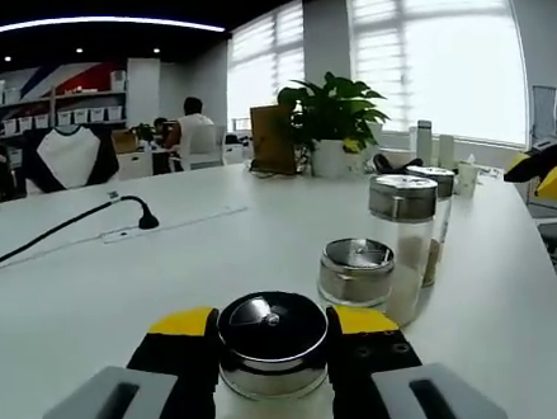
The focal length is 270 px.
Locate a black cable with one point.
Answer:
(36, 239)

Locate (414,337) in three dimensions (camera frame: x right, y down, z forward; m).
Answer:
(0.111, 0.106, 0.181)

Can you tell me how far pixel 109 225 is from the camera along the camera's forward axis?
1.383 ft

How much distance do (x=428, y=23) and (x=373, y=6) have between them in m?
0.624

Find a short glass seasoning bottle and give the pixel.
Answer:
(273, 348)

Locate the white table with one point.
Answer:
(51, 320)

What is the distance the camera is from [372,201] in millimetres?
185

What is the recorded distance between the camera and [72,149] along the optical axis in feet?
2.874

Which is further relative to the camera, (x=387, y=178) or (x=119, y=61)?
(x=119, y=61)

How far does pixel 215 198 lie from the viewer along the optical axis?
61.7 cm

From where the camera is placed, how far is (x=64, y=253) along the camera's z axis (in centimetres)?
29.9

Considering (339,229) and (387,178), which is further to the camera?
(339,229)

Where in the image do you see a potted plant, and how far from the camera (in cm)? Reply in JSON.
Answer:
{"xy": [333, 125], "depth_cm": 84.5}

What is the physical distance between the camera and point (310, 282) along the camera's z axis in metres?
0.276

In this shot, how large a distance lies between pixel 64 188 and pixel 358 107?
1151mm

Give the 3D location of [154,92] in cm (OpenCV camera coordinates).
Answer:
(-238.1, -220.5, 433.9)

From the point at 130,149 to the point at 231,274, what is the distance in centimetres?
274.1

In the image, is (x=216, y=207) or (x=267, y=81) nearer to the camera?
(x=216, y=207)

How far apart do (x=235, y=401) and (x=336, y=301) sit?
0.092m

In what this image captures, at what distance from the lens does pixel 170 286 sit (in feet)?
0.851

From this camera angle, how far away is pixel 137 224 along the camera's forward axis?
17.14 inches
